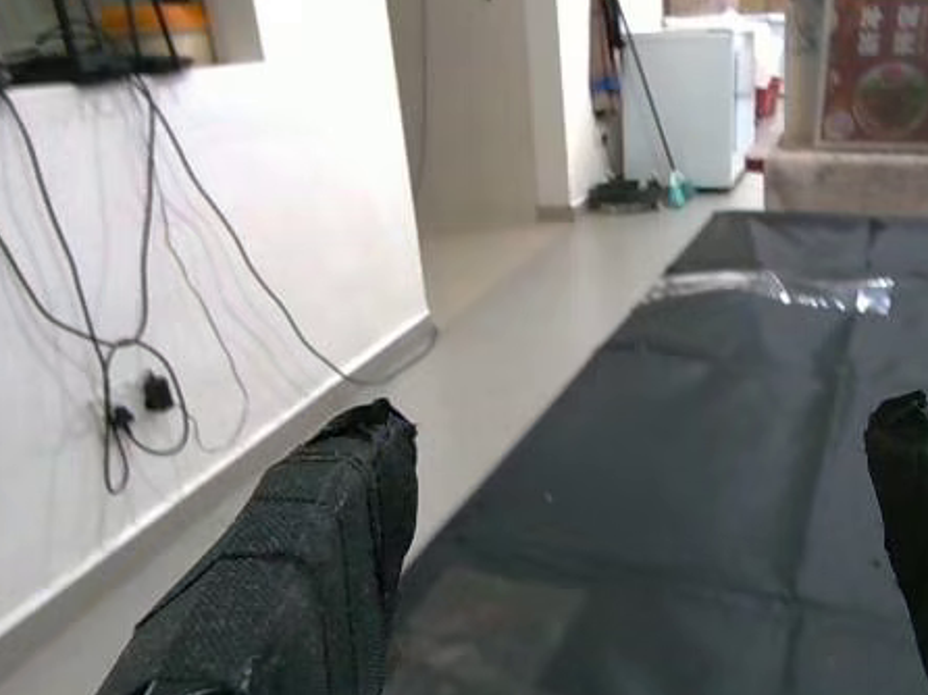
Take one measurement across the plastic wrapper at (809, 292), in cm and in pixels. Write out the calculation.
Real span ~ 16.1 cm
Opposite edges: (659, 284), (892, 297)
Span in pixels = sqrt((892 - 659)**2 + (297 - 284)**2) = 233 px
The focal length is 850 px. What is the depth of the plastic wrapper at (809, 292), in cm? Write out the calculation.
Depth = focal length * real span / span in pixels = 850 * 16.1 / 233 = 58.7 cm
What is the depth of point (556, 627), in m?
0.300
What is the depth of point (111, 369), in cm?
141.0
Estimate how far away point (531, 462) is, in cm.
40.5
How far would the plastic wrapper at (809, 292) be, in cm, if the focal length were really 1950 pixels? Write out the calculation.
Depth = focal length * real span / span in pixels = 1950 * 16.1 / 233 = 134.7 cm
